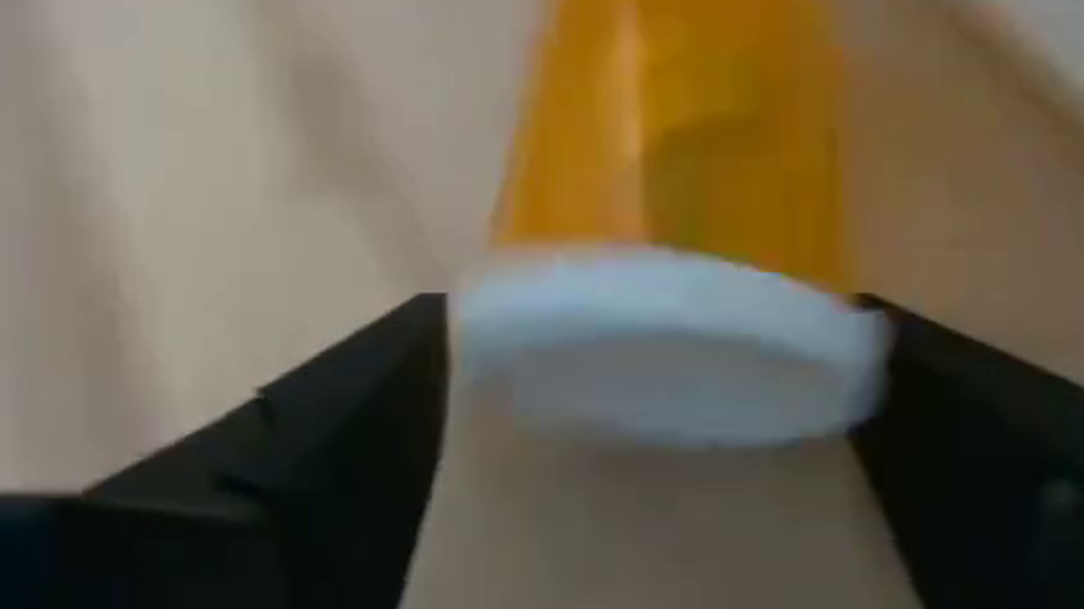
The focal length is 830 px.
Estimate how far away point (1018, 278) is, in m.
0.110
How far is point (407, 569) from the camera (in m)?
0.088
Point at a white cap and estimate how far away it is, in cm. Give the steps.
Position in the image: (648, 345)
Edge pixels: (454, 312), (879, 383)
Apparent size = √((879 − 454)² + (383 − 312)²) = 431 px
Actual size ≈ 4.6 cm
Depth = focal length × actual size / apparent size = 830 × 4.6 / 431 = 8.9 cm
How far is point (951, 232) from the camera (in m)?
0.114
